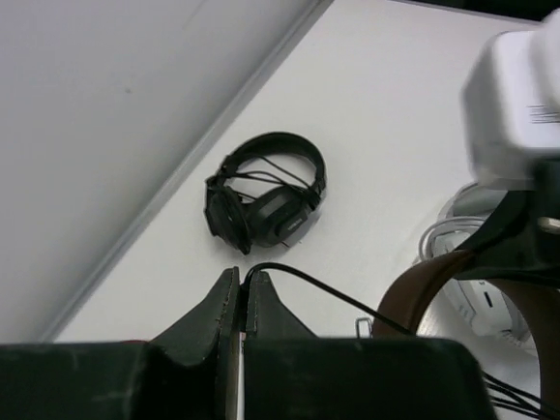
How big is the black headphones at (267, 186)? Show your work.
Physical size ≈ 18.9 cm
Opposite edges: (218, 236), (311, 143)
Size in the image = sqrt((311 - 218)^2 + (236 - 143)^2) = 132 px
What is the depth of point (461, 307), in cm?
37.1
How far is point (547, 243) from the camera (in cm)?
13.8
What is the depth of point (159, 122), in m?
0.611
